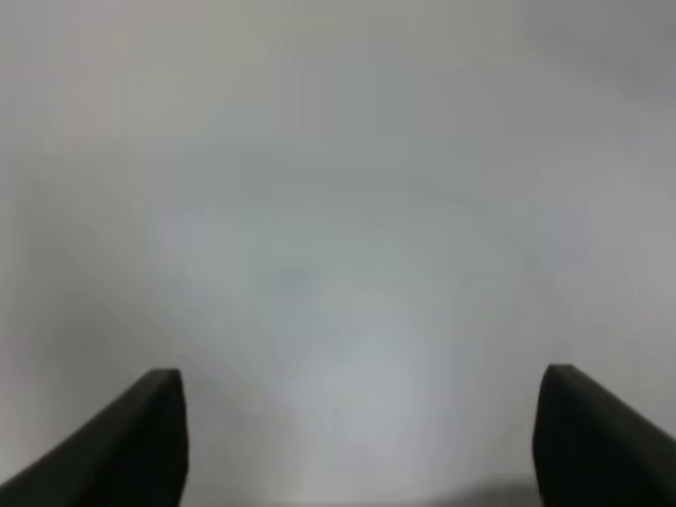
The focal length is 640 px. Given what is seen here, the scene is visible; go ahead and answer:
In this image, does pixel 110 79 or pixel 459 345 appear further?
pixel 459 345

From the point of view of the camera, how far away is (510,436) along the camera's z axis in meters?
0.28

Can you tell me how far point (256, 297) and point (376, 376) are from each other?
60mm

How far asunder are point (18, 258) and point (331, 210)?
11.4 cm

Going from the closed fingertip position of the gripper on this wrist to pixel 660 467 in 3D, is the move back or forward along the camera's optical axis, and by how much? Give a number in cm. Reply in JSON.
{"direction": "back", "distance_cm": 3.9}

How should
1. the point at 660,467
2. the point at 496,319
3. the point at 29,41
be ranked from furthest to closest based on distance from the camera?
the point at 496,319, the point at 29,41, the point at 660,467

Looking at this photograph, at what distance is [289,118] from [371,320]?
3.34 inches

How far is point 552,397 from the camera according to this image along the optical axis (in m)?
0.11

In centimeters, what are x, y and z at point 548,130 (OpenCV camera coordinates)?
(7.2, -4.5, 22.8)

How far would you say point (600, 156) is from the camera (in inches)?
9.17

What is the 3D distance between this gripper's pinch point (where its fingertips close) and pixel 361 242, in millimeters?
121

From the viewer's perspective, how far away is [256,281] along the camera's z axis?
0.798 feet

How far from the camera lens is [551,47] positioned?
216 millimetres

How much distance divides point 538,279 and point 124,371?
16.7 cm

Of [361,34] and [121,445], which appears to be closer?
[121,445]

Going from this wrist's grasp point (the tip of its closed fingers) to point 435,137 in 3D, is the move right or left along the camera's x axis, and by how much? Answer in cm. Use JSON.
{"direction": "right", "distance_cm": 2.9}

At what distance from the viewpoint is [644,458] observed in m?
0.09

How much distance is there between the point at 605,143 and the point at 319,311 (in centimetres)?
12.2

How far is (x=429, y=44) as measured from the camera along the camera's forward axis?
21.4cm

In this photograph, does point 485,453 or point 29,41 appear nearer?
point 29,41

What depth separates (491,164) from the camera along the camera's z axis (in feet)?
0.76

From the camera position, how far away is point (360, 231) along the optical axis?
23.8 centimetres

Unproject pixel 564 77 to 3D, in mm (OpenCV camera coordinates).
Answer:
(75, -61, 221)

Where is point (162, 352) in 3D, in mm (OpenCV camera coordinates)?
(-71, 37, 253)

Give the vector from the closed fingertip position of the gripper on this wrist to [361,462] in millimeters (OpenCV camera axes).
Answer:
(4, 58, 154)

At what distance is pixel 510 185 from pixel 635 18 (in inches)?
2.64

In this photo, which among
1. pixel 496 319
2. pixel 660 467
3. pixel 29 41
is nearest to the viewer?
pixel 660 467
